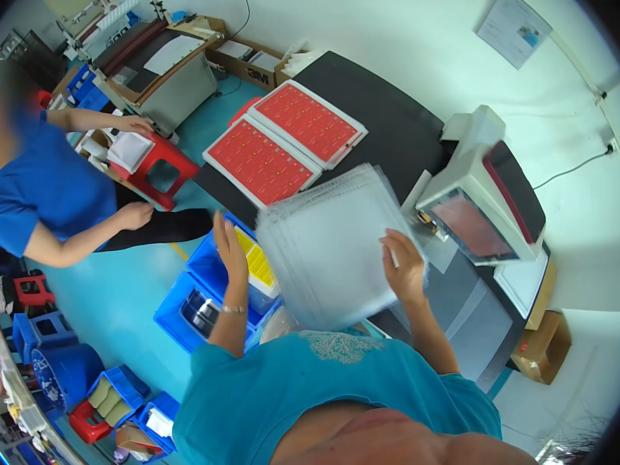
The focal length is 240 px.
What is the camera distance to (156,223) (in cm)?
95.0

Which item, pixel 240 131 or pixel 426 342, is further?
pixel 240 131

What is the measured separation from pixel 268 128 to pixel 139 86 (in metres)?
0.772

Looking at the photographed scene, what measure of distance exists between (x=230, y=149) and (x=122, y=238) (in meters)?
0.534

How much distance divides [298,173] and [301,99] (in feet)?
0.830

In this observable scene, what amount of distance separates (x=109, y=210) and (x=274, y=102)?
0.636 metres

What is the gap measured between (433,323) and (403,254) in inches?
5.79

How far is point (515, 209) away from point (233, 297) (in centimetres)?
54.5

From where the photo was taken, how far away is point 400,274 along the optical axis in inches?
16.04

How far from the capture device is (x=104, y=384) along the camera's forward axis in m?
0.864

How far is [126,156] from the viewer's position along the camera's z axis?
2.869 feet

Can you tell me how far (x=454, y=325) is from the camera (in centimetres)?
62.1

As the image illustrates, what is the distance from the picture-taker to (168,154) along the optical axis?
3.477 feet

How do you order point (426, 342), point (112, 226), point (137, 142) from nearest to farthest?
point (426, 342), point (112, 226), point (137, 142)

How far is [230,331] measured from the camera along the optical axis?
0.433 m

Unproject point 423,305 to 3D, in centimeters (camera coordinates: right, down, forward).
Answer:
(21.5, 13.5, 39.8)

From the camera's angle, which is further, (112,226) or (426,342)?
(112,226)

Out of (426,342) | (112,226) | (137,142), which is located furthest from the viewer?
(137,142)

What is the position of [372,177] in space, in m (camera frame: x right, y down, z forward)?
(0.151, -0.131, 0.551)

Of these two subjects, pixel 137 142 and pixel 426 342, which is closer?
pixel 426 342

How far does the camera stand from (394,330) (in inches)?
23.10

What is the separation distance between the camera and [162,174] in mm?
1468

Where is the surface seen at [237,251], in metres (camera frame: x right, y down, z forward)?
(-0.147, 0.038, 0.469)
